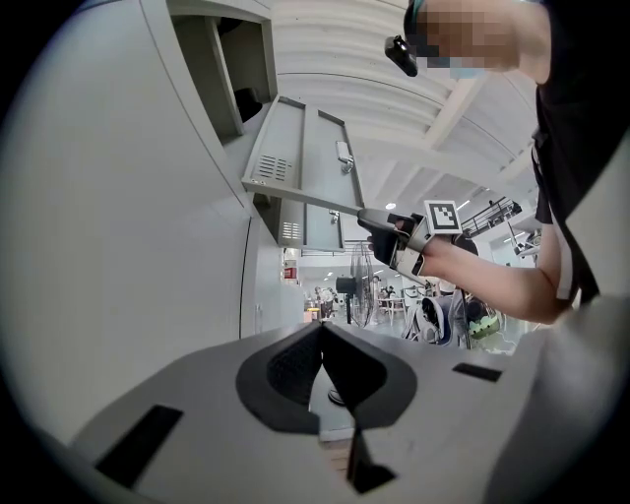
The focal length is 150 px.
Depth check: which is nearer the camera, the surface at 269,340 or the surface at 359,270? Looks like the surface at 269,340.
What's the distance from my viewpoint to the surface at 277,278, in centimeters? It's 43.9 centimeters away.
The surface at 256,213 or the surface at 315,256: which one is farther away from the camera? Probably the surface at 315,256.
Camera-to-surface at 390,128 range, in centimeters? Maybe 128.3 centimeters.
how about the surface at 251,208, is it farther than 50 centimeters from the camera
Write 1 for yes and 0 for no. 0
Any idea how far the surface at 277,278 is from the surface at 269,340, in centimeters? Roughly 37.8 centimeters.
